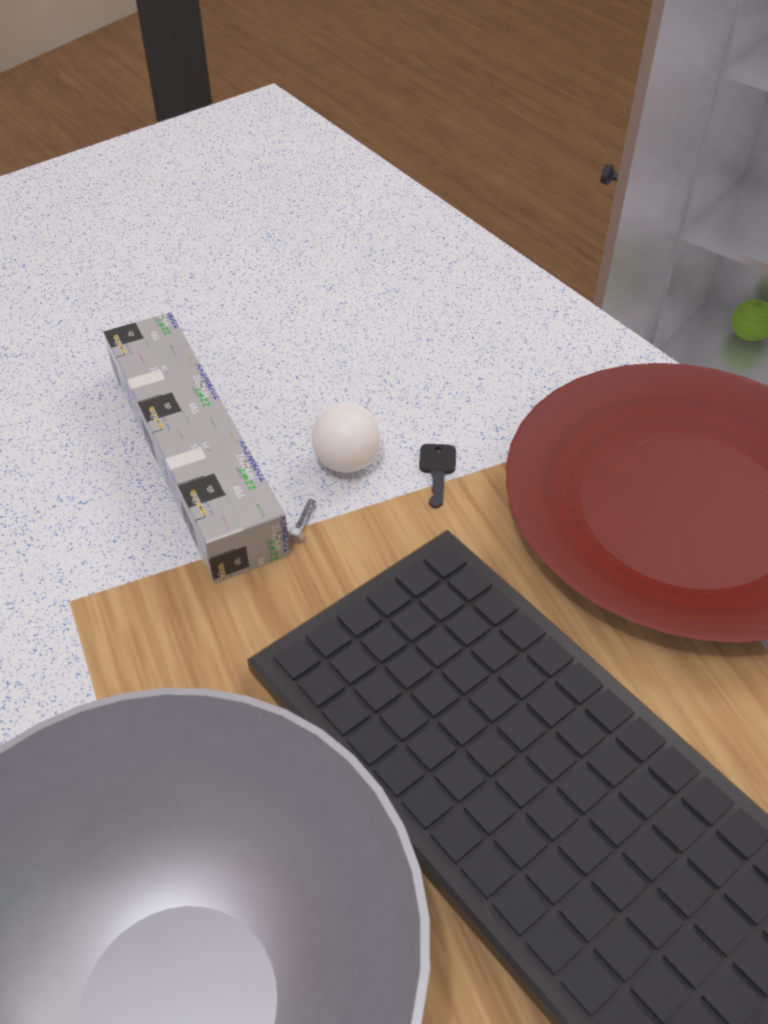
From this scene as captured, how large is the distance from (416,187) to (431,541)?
1.212 feet

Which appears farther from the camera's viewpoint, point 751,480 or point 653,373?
point 653,373

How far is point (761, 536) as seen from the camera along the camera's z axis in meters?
0.551

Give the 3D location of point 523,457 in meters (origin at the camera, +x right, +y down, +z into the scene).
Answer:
(0.079, -0.031, 0.570)

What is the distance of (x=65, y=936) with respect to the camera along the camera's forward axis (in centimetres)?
40.6

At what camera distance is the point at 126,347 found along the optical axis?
60.6cm

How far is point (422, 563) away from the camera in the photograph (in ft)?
1.723

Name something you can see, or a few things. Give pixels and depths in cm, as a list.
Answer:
- bolt (298, 530): 54.8 cm
- ball (346, 437): 55.8 cm

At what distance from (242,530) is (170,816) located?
14.9 cm

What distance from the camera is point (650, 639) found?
0.511 m

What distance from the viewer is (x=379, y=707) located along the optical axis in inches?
18.34

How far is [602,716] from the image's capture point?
1.520ft

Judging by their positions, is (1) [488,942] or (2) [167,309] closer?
(1) [488,942]

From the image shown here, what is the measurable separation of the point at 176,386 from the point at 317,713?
8.71 inches

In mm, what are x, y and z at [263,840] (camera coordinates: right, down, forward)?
(-50, 137, 421)

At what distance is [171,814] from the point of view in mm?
424

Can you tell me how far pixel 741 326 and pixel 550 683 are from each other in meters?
1.664

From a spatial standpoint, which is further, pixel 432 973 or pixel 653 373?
pixel 653 373
